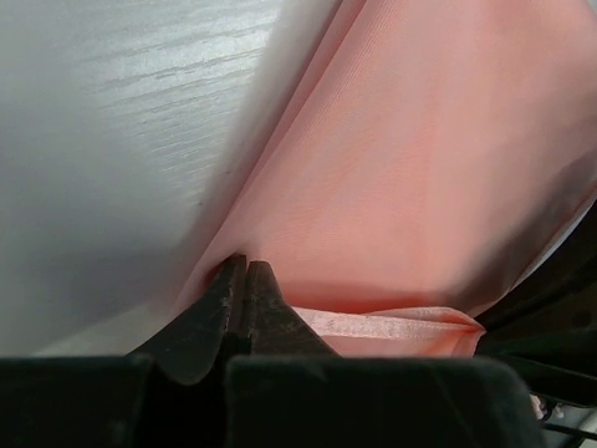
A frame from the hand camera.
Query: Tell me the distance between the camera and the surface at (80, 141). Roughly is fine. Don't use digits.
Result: ten centimetres
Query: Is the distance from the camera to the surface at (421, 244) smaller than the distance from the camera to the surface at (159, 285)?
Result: no
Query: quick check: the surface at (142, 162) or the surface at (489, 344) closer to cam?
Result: the surface at (142, 162)
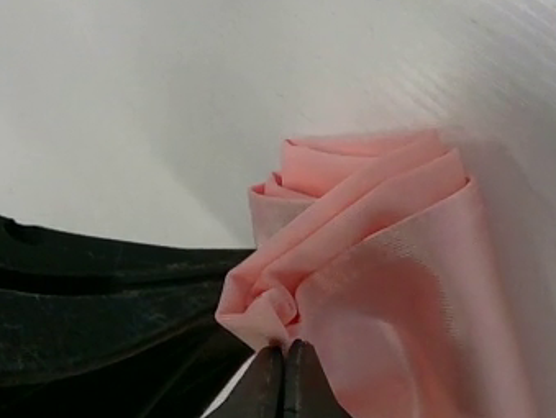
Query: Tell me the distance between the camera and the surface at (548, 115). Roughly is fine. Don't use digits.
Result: fourteen centimetres
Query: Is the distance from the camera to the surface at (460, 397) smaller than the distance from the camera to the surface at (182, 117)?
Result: yes
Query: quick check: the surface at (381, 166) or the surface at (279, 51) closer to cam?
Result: the surface at (381, 166)
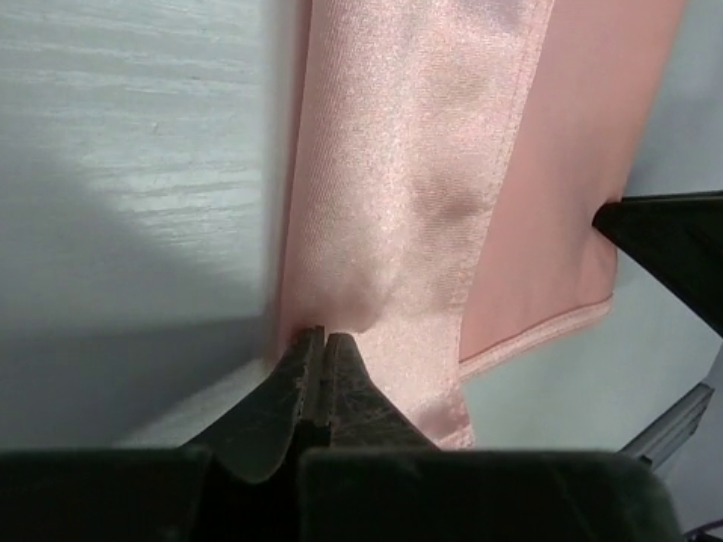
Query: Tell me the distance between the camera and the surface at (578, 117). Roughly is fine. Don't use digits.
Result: twenty-one centimetres
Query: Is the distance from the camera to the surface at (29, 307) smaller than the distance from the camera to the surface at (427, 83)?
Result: yes
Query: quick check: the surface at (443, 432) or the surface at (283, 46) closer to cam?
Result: the surface at (283, 46)
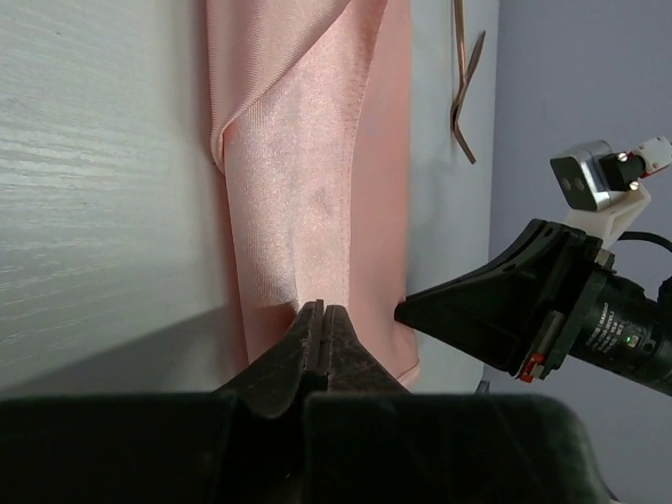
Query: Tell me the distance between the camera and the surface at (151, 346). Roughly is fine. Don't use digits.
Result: twelve centimetres
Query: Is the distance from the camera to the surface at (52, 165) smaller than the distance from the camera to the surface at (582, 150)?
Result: yes
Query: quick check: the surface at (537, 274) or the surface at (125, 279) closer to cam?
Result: the surface at (125, 279)
